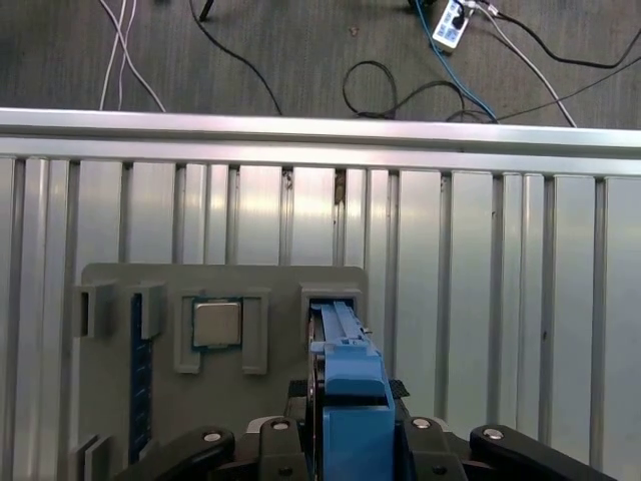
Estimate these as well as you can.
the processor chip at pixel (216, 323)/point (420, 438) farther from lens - The processor chip at pixel (216, 323)
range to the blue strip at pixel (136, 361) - 265 millimeters
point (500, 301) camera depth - 301 millimeters
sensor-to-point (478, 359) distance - 299 millimeters
